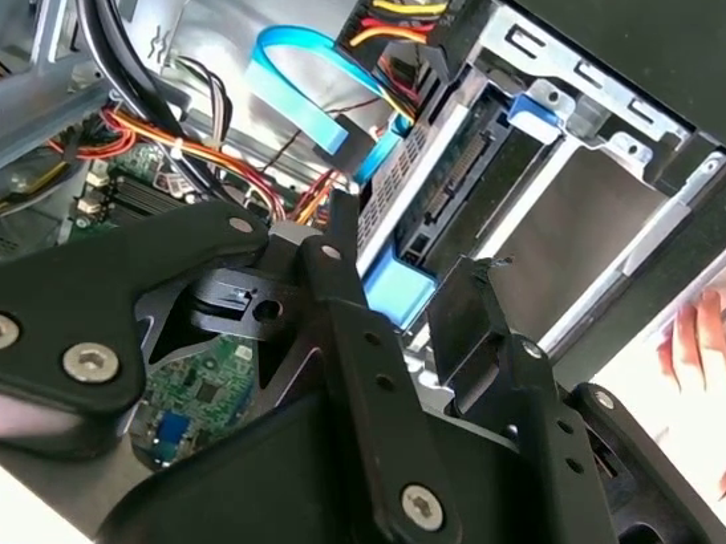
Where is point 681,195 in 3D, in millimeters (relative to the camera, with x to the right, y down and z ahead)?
(111, -26, 183)

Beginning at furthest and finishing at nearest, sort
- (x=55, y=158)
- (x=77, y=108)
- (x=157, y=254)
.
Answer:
1. (x=55, y=158)
2. (x=77, y=108)
3. (x=157, y=254)

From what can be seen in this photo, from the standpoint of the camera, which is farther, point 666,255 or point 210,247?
point 666,255

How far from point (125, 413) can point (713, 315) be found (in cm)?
44.1

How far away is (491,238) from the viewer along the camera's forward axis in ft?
0.674

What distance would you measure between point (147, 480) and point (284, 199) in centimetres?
30.3

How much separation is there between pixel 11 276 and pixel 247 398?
369mm

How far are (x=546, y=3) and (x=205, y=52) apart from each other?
22.7 cm

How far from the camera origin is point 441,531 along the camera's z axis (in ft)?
0.201

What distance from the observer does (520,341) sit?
123 millimetres

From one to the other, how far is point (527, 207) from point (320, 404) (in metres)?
0.143

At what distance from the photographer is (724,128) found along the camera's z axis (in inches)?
6.45

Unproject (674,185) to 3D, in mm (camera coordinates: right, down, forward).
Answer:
(106, -29, 178)

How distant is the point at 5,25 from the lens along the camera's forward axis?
0.860 feet

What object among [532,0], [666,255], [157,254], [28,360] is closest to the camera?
[28,360]

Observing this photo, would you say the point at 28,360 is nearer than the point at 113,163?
Yes

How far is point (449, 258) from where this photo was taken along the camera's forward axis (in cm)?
20.9

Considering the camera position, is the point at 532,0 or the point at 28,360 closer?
the point at 28,360

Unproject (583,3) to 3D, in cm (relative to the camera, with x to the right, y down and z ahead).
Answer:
(6.1, -7.4, 14.6)

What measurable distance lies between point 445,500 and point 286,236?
0.233 ft

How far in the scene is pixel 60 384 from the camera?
6.1cm

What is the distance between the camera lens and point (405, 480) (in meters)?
0.065

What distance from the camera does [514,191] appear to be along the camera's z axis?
0.197 meters
